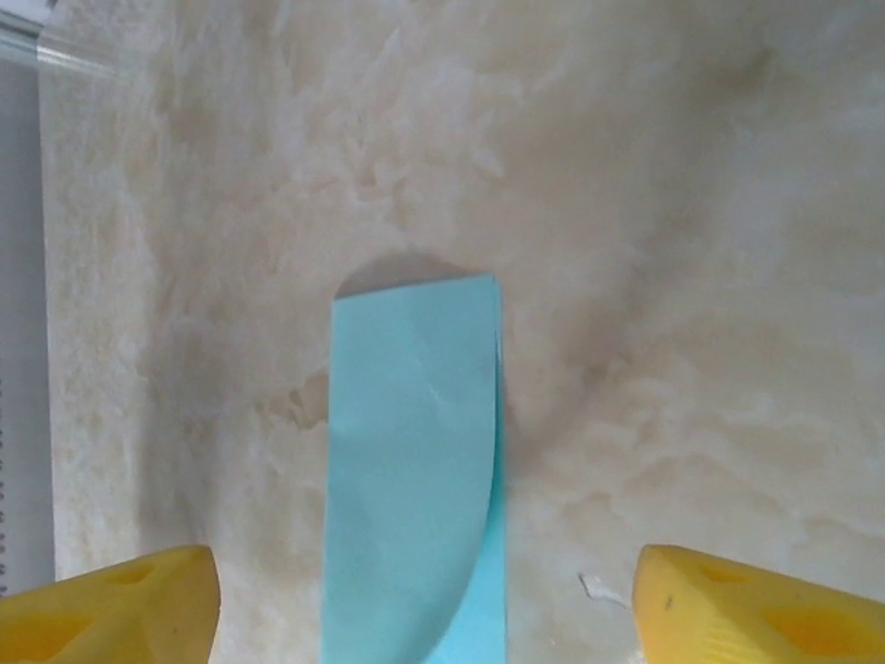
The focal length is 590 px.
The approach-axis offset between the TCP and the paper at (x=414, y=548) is 5 inches.
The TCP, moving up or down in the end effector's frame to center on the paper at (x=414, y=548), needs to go 4 inches down.
